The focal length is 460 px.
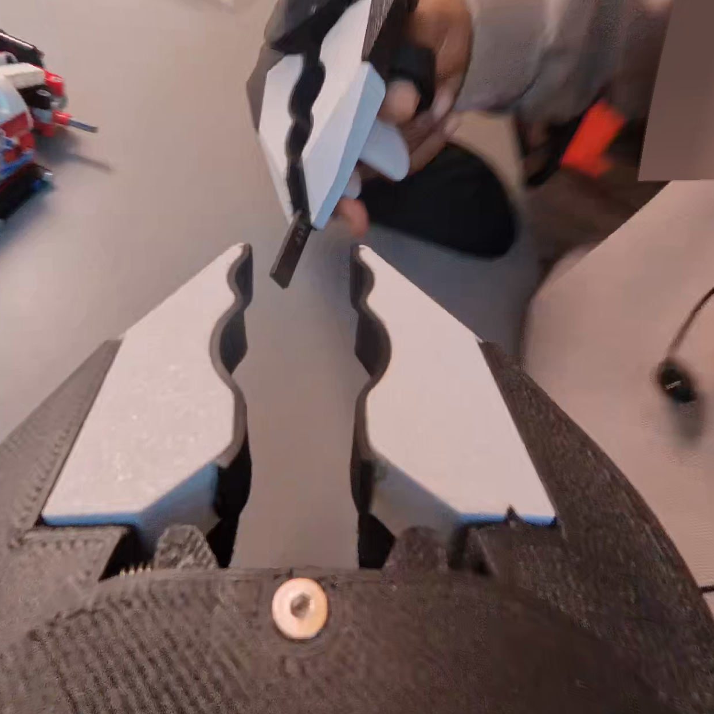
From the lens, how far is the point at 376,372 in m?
0.10

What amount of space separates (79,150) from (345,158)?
0.17m

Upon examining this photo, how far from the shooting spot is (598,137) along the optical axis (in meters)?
2.44

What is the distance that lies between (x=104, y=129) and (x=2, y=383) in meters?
0.17

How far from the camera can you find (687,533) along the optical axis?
0.560 feet

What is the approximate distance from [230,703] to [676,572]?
5.5cm

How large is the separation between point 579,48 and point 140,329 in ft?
1.02

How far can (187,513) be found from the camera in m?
0.07

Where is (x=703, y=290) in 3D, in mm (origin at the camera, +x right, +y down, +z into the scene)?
(132, -29, 196)

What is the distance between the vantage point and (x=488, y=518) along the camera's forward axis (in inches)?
2.74

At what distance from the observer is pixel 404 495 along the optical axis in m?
0.07

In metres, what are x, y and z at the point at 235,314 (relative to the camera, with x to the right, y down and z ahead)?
(-0.028, -0.010, 0.100)

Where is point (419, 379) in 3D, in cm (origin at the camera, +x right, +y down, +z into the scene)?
(1.0, 0.3, 8.9)

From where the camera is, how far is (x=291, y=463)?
19.4cm

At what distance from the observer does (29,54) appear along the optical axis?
20.8 centimetres

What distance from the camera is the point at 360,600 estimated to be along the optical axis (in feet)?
0.18

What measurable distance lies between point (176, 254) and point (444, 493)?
19.7 cm
